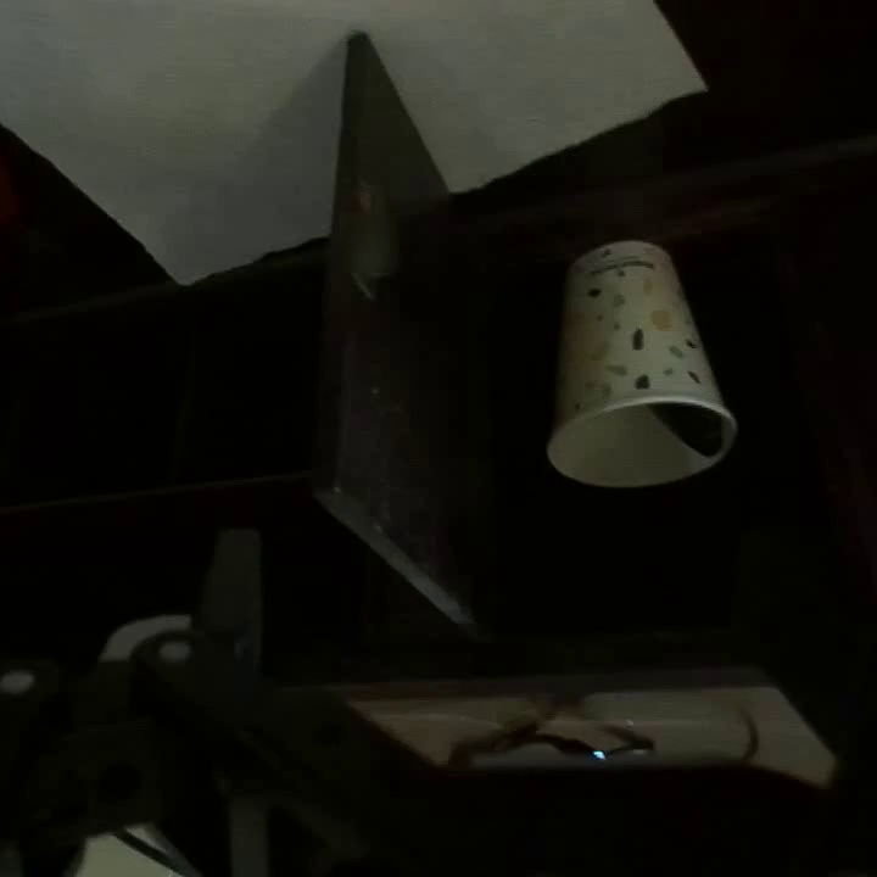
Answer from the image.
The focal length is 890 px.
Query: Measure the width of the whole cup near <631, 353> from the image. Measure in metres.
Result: 0.074 metres
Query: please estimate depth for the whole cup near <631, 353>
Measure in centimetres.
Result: 43.0 centimetres
